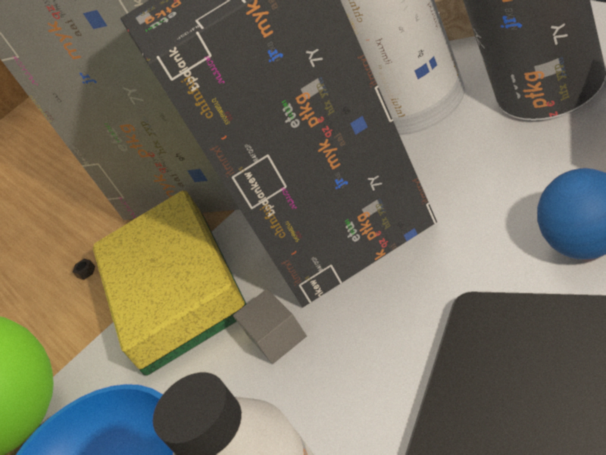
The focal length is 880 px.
3D distance between the nut at (x=83, y=269) and the spot at (x=20, y=79) (mm) = 133
depth order the nut at (x=83, y=269) vs the block at (x=270, y=325) - farther = nut
sensor-to-sponge at (x=166, y=283) distance (mm) = 516
the spot at (x=20, y=79) distance from lens (mm) = 547
distance from camera to the spot at (x=20, y=383) (mm) = 476
depth of the box at (x=289, y=129) (mm) = 430
est. distance the sponge at (x=166, y=283) to the box at (x=289, y=129) (mm) = 138
